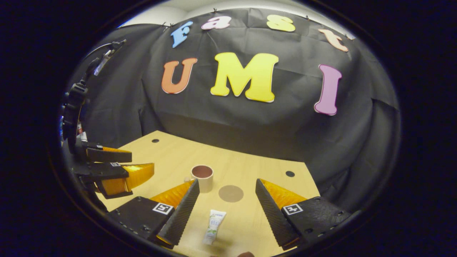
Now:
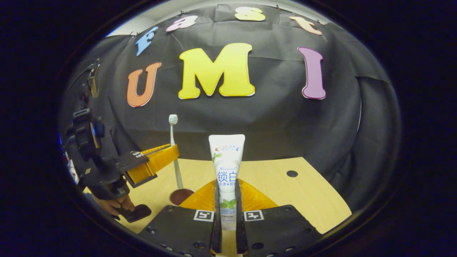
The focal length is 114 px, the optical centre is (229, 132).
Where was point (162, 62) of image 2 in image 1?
[198, 59]
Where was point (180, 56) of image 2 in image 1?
[216, 57]
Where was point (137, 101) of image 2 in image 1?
[171, 89]
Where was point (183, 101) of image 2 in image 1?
[213, 97]
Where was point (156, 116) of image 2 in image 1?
[187, 104]
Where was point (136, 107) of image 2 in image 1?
[170, 94]
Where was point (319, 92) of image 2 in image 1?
[330, 109]
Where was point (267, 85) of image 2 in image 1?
[285, 95]
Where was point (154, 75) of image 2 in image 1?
[190, 69]
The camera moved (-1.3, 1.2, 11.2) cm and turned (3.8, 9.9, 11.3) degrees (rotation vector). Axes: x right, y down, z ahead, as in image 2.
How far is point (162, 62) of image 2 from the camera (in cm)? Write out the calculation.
Same point in image 1: (198, 59)
Lens distortion: too large to triangulate
Estimated depth ≈ 45.7 cm
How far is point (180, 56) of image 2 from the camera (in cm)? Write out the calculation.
Same point in image 1: (216, 57)
Lens distortion: too large to triangulate
Estimated depth ≈ 43.6 cm
